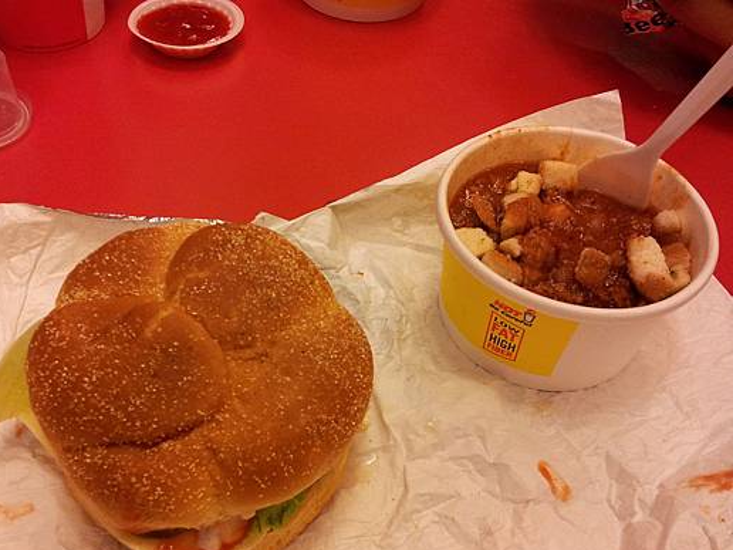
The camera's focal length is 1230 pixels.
The true width of the white paper cup seen at [543, 320] is 9.4 cm.
The paper cup of chili seen at [563, 257] is roughly 9.5 cm across.
The hamburger has a width of 10.8 cm.
From the look of it, the hamburger is 37.7 cm from the camera.
